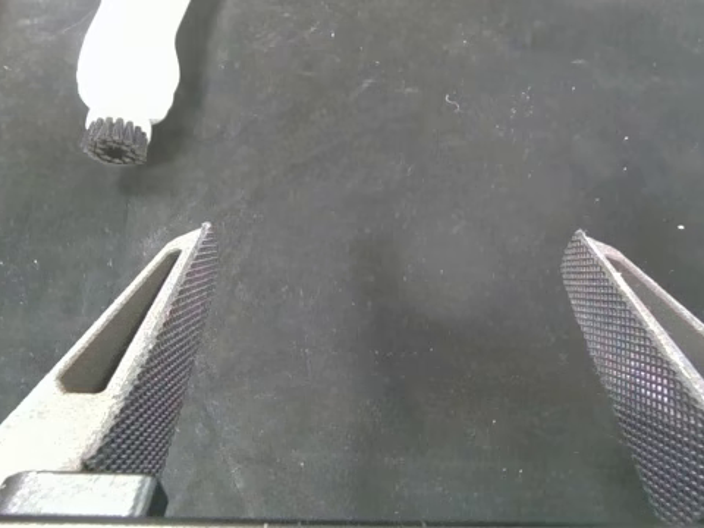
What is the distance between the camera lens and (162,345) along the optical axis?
0.093 metres

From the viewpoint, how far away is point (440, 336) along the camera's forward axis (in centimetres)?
24.6

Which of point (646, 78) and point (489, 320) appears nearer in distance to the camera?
point (489, 320)

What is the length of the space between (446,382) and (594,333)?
135 mm

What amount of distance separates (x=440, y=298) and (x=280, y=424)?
0.105 meters

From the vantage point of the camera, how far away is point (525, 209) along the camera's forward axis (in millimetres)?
263

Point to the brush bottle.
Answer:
[131, 68]

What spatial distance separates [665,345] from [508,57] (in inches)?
9.94

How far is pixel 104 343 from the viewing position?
0.089 metres

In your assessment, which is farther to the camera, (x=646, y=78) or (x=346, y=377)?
(x=646, y=78)

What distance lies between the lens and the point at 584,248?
0.116 m

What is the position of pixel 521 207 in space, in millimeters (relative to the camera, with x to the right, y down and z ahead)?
(94, -31, 264)

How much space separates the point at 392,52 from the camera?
11.87 inches

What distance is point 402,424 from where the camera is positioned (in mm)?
234

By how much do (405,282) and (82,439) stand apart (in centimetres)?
19.9

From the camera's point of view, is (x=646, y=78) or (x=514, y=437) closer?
(x=514, y=437)

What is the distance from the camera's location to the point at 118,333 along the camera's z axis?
91mm

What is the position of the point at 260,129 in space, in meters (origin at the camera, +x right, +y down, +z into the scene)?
(-0.056, -0.083, 0.295)
